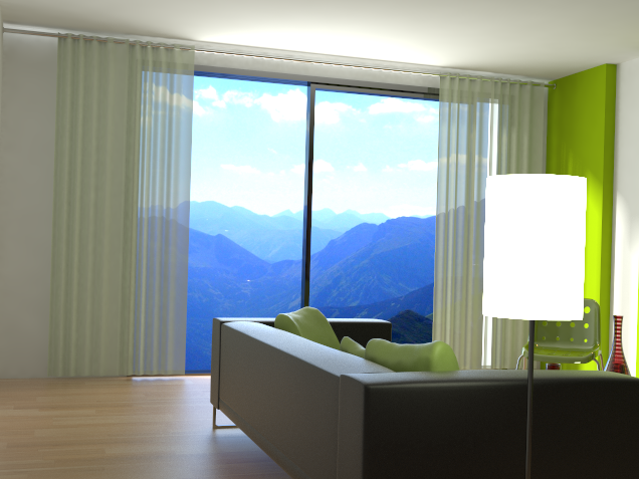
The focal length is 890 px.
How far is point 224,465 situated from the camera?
4193 millimetres

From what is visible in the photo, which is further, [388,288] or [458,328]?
[388,288]

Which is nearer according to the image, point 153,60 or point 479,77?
point 153,60

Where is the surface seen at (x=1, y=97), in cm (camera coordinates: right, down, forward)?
(-237, -106, 675)

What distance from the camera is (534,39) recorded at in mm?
6559

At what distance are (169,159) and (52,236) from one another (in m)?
1.05

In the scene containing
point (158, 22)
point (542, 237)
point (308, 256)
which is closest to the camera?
point (542, 237)

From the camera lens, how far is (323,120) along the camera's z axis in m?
13.8

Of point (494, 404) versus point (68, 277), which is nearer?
point (494, 404)

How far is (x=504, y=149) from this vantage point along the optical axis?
783 cm

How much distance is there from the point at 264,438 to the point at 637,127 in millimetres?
4539

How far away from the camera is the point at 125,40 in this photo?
6876 millimetres

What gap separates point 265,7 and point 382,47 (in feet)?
4.38

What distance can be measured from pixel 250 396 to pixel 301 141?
9.91 metres

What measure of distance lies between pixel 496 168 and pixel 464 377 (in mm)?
5230

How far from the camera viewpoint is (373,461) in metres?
2.64

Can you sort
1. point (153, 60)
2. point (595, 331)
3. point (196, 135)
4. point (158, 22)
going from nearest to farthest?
point (595, 331) < point (158, 22) < point (153, 60) < point (196, 135)

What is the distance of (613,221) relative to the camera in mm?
7253

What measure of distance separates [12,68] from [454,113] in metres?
3.59

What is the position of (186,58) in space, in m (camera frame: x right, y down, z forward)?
(-1.04, -1.41, 7.02)

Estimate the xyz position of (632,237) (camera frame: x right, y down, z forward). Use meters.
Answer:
(2.49, -0.02, 7.00)

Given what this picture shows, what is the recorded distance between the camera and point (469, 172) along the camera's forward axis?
306 inches

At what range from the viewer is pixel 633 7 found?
5632 millimetres
